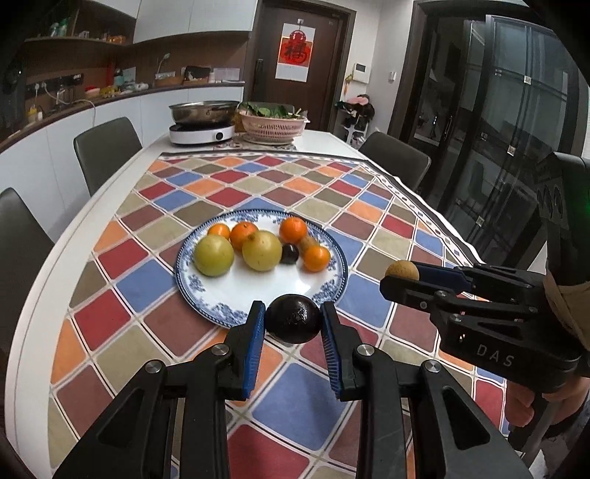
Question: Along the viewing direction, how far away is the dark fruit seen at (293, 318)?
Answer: Approx. 4.0 inches

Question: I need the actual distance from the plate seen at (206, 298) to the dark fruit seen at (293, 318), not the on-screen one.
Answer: Approx. 6.1 inches

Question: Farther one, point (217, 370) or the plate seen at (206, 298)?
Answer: The plate seen at (206, 298)

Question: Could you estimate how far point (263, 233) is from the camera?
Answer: Approx. 10.2 inches

